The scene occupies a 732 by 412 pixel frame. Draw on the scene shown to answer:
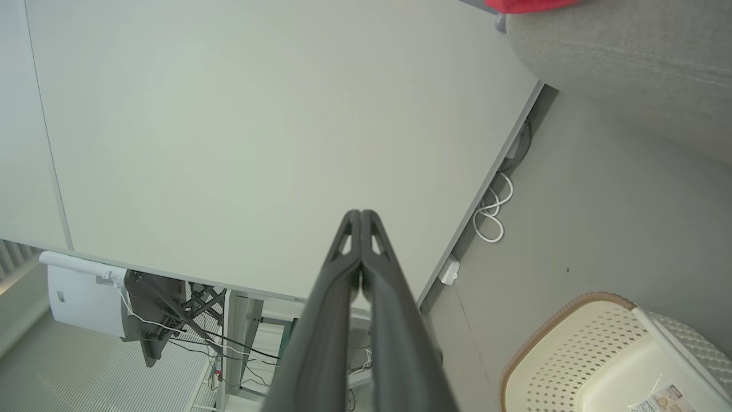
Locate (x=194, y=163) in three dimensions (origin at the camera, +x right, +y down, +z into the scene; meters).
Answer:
(-0.439, -0.103, 0.716)

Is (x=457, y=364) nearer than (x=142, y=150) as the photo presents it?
No

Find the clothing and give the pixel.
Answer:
(523,4)

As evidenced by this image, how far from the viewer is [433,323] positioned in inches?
39.97

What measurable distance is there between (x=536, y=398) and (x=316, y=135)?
682 millimetres

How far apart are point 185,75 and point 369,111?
0.421 metres

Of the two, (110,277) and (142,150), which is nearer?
(142,150)

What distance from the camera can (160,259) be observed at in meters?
0.869

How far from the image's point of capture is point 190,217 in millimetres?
794

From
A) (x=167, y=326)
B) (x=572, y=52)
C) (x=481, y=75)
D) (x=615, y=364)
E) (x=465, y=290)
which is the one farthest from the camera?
(x=167, y=326)

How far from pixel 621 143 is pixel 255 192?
82.4 cm

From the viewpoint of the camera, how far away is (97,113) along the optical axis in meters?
0.639

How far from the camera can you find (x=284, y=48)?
595mm

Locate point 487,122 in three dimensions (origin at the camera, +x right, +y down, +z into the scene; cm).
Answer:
(30.9, -20.2, 69.5)

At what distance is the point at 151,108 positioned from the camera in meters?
0.641

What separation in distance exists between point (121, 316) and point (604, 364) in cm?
148.0

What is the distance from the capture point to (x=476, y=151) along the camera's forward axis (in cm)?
73.3

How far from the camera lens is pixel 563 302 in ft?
1.783
